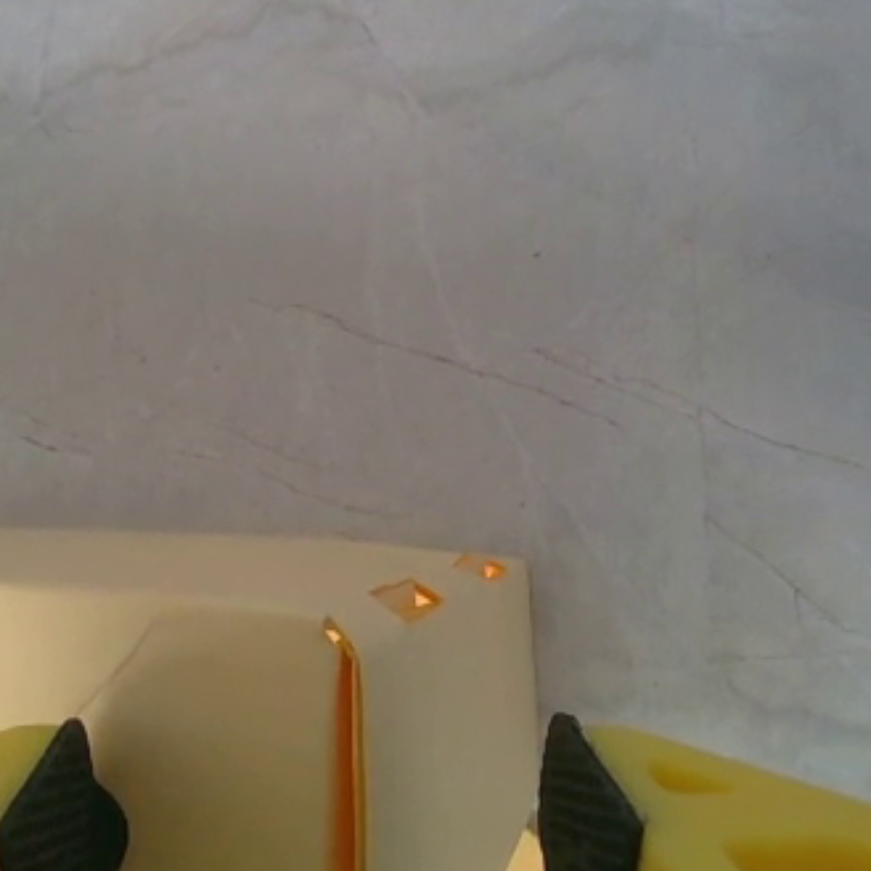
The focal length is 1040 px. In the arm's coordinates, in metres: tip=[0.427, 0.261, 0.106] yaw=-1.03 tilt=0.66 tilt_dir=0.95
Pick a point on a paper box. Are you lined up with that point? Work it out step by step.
Paper box: pixel (311, 718)
Spot straight below the gripper: (319, 782)
Error right in the picture ~ 0.001 m
Error up in the picture ~ 0.006 m
Picture right, in the arm's axes = (cos(yaw), sin(yaw)) = (cos(-1.03), sin(-1.03)) = (0.515, -0.857)
Picture up, in the arm's axes = (-sin(yaw), cos(yaw)) = (0.857, 0.515)
Move = error right * picture right + error up * picture up = 0.001 * (0.515, -0.857) + 0.006 * (0.857, 0.515) = (0.006, 0.002) m
New position = tip + move = (0.427, 0.261) + (0.006, 0.002) = (0.433, 0.263) m
Distance to move = sqrt(0.006**2 + 0.002**2) = 0.006 m
Lined up (within 0.02 m)? 0.006 < 0.02, so yes
